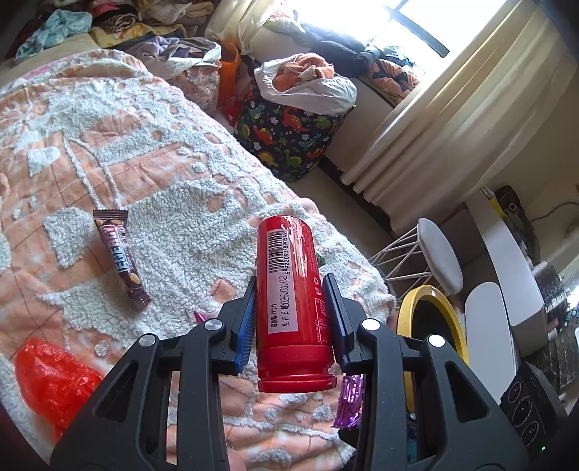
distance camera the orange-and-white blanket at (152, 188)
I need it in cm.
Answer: approx. 18.1 cm
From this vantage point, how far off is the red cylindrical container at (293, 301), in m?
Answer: approx. 0.092 m
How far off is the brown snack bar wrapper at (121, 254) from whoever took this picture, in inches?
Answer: approx. 5.0 in
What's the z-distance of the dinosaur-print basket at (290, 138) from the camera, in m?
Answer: approx. 0.992 m
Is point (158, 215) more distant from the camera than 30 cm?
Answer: no
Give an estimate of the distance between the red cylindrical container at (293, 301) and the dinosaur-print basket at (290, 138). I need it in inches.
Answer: approx. 39.9 in
